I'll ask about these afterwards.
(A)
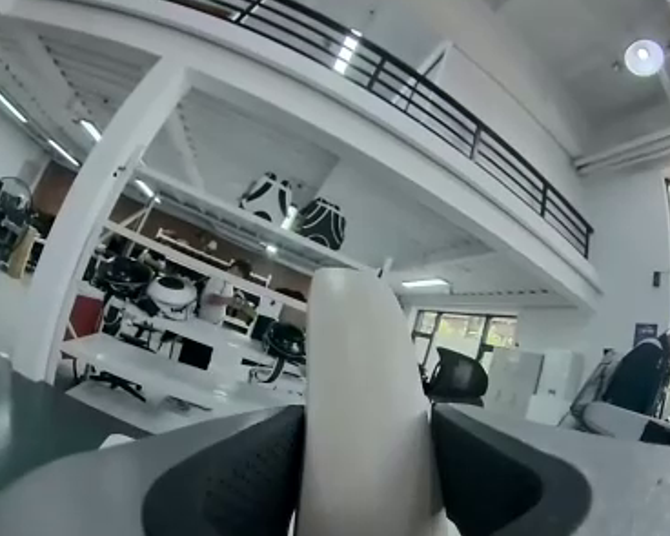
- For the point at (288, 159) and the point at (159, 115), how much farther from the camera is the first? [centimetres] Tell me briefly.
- The gap is 129 cm.
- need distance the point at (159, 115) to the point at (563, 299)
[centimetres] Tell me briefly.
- 504 cm
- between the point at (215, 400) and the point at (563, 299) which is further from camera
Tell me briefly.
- Farther: the point at (563, 299)
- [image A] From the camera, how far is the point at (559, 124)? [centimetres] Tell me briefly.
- I'd say 309 cm.
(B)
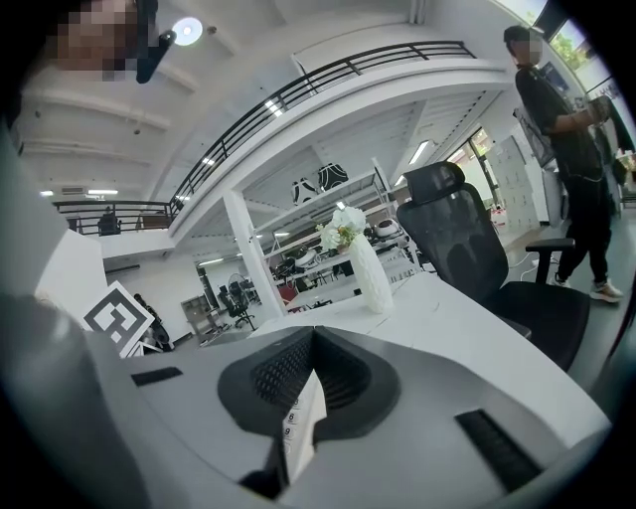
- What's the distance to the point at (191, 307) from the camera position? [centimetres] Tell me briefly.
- Its depth is about 360 cm.
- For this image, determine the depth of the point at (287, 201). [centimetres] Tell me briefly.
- It's about 413 cm away.
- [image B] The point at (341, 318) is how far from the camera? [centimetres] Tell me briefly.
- The point at (341, 318) sits about 41 cm away.
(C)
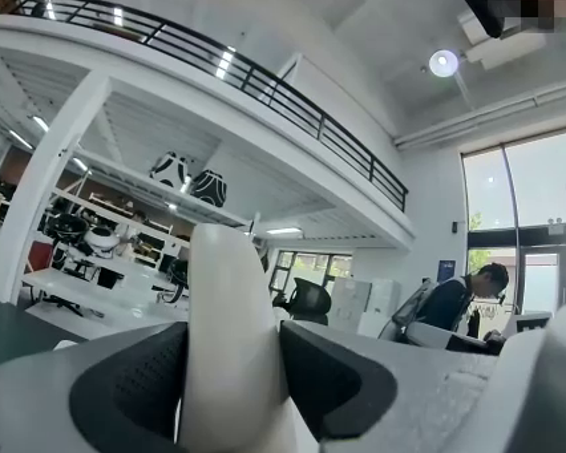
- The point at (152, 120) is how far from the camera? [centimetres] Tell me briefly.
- About 218 cm from the camera.
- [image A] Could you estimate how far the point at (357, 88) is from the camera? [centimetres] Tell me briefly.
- About 186 cm.
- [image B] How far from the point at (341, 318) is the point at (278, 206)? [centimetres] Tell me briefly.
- approx 428 cm
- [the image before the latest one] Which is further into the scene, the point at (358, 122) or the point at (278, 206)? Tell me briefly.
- Probably the point at (278, 206).
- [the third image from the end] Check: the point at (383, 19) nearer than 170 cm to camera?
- no
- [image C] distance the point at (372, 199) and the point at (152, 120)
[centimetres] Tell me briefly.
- Roughly 339 cm.
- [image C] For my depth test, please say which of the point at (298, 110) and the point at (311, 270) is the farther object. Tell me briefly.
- The point at (311, 270) is further.
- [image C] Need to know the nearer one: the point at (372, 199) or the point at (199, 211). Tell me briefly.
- The point at (199, 211) is nearer.
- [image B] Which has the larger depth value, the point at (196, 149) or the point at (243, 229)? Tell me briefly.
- The farther one is the point at (196, 149).
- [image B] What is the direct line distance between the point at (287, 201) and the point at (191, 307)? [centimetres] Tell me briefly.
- Best guess: 434 cm.
